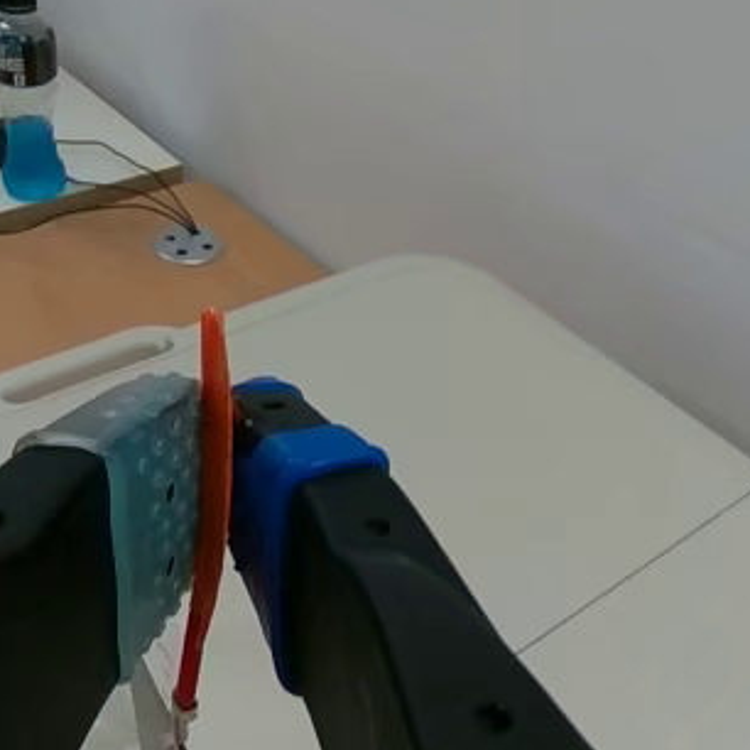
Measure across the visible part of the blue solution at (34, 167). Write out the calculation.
Real size ≈ 9.1 cm
Endpoints: (34, 116), (34, 199)
Size in pixels = 199 - 116 = 83 px
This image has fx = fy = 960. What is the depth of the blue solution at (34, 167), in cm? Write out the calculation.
Depth = focal length * real size / size in pixels = 960 * 9.1 / 83 = 105.3 cm
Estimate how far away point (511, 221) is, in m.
0.80
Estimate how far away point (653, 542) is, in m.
0.48
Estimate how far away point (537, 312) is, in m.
0.62
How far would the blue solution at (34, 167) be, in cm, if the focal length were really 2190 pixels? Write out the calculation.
Depth = focal length * real size / size in pixels = 2190 * 9.1 / 83 = 240.1 cm
